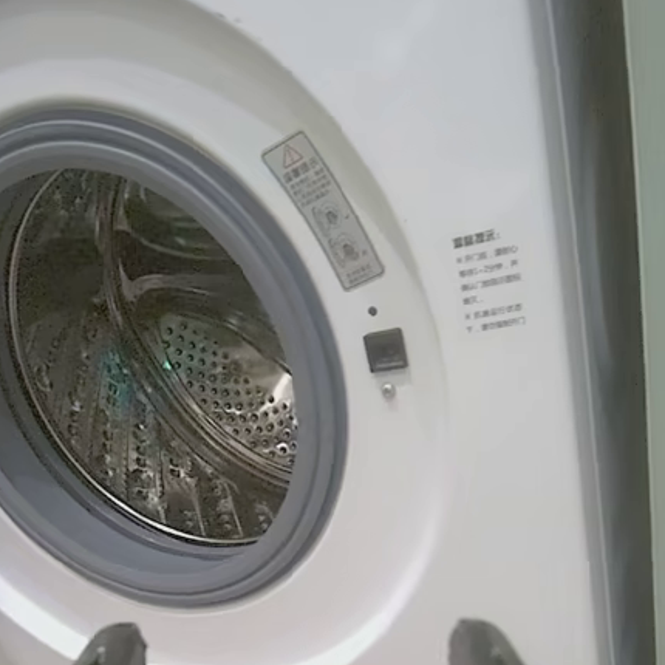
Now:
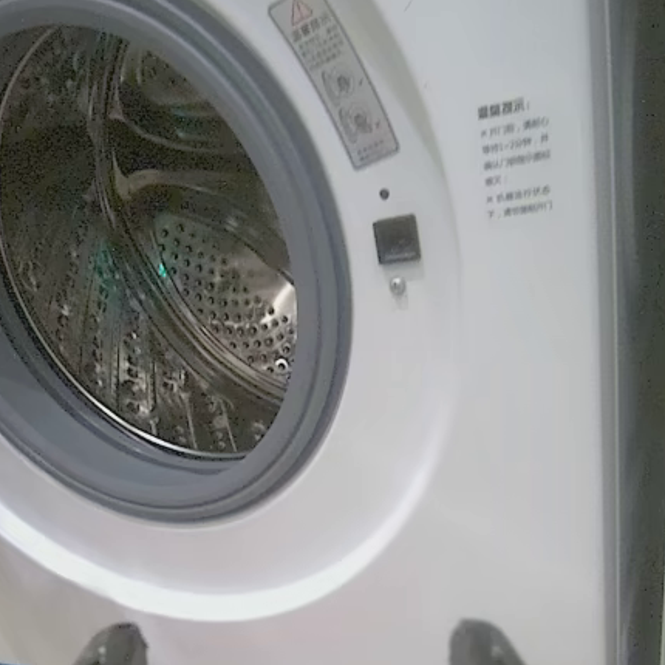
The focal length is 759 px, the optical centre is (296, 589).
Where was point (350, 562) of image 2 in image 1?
[355, 642]
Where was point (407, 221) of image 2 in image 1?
[395, 334]
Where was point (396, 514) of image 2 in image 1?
[397, 596]
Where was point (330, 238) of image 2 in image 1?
[324, 349]
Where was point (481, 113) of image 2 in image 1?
[457, 243]
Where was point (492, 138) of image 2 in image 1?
[467, 264]
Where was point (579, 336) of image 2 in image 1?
[557, 433]
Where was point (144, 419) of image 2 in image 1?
[153, 507]
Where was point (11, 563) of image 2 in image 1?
[29, 650]
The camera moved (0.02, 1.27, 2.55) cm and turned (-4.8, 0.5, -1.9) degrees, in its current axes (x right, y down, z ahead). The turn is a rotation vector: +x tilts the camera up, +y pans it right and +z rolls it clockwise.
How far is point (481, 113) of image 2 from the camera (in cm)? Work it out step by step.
Same point in image 1: (457, 243)
Lens distortion: too large to triangulate
Estimated depth ≈ 33.2 cm
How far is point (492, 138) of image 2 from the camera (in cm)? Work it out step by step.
Same point in image 1: (467, 264)
Lens distortion: too large to triangulate
Estimated depth ≈ 33.6 cm
